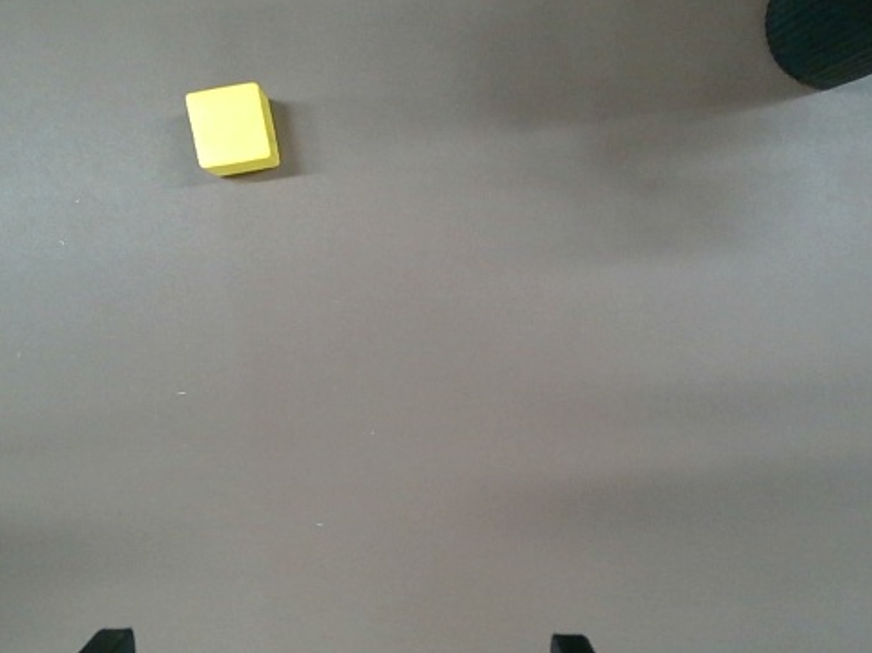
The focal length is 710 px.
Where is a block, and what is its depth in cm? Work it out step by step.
Position in the image: (230, 132)
Edge pixels: (225, 85), (241, 173)
Apparent span = √((241 − 225)² + (173 − 85)²) = 89 px
True span ≈ 5.7 cm
Distance from the camera = focal length × true span ÷ apparent span = 710 × 5.7 ÷ 89 = 45.5 cm
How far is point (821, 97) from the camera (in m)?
0.511
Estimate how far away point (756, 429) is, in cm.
56.0
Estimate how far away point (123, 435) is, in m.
0.566
